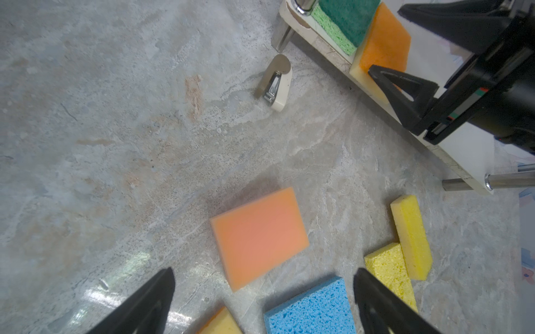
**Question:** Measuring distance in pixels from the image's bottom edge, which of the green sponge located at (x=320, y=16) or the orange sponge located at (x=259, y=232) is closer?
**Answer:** the orange sponge

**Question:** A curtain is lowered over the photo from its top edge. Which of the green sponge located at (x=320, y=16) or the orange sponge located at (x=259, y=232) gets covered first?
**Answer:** the green sponge

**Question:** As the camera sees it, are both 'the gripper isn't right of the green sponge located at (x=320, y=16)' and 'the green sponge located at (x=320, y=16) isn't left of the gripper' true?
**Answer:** yes

